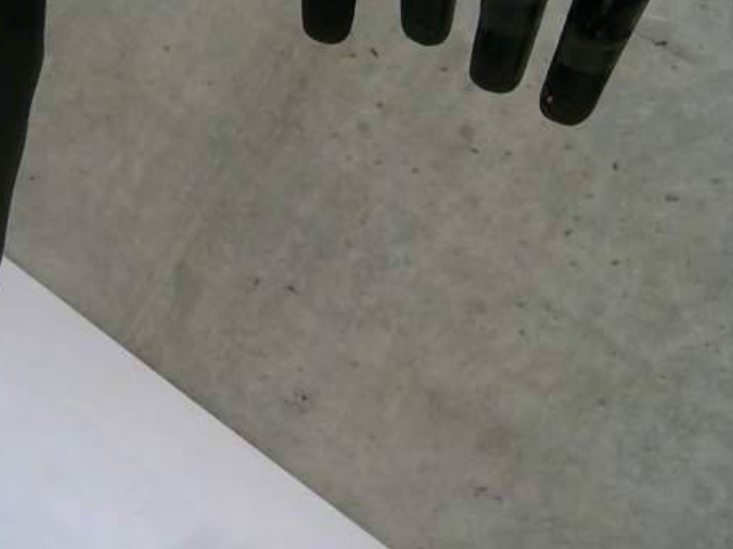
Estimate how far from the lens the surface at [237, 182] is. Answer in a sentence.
The surface at [237, 182] sits 0.686 m from the camera.

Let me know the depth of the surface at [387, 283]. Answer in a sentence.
The distance between the camera and the surface at [387, 283] comes out to 0.662 m.

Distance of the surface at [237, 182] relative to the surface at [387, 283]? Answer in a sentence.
The distance separating the surface at [387, 283] and the surface at [237, 182] is roughly 0.199 m.

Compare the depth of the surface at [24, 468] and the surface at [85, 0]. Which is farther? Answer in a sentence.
Ranking the surface at [24, 468] and the surface at [85, 0] by depth, the farther comes out as the surface at [85, 0].

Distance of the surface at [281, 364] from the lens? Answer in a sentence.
Measured from the camera, the surface at [281, 364] is 0.681 m away.

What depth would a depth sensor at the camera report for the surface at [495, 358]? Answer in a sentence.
By my estimate, the surface at [495, 358] is 0.646 m from the camera.

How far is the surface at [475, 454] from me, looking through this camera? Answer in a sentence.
The camera is separated from the surface at [475, 454] by 0.651 m.

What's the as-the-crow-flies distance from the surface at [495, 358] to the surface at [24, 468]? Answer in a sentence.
Going straight from the surface at [495, 358] to the surface at [24, 468] covers 0.435 m.

